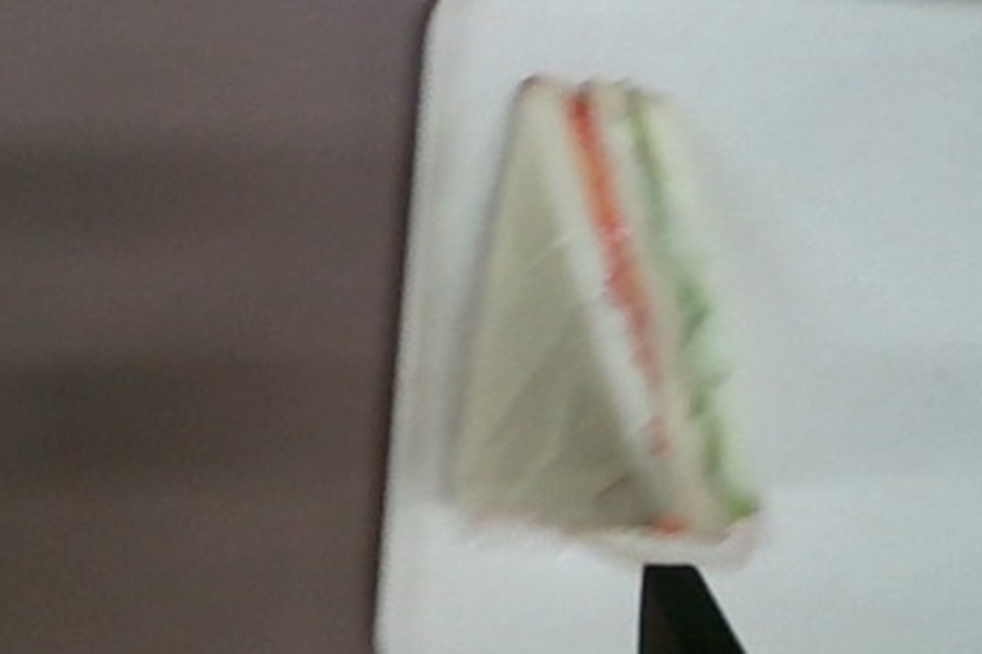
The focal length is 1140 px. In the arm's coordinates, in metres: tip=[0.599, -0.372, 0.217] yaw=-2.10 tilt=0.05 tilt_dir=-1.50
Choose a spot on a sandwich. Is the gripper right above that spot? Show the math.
Sandwich: pixel (597, 418)
Where the gripper would land: (333, 282)
Error right in the picture ~ 0.081 m
Error up in the picture ~ -0.038 m
Picture right, in the arm's axes = (cos(yaw), sin(yaw)) = (cos(-2.10), sin(-2.10)) = (-0.505, -0.863)
Picture up, in the arm's axes = (-sin(yaw), cos(yaw)) = (0.863, -0.505)
Move = error right * picture right + error up * picture up = 0.081 * (-0.505, -0.863) + (-0.038) * (0.863, -0.505) = (-0.074, -0.051) m
Goal = tip + move = (0.599, -0.372) + (-0.074, -0.051) = (0.525, -0.423) m
Distance to move = sqrt((-0.074)**2 + (-0.051)**2) = 0.090 m
Lined up (within 0.02 m)? 0.090 >= 0.02, so no
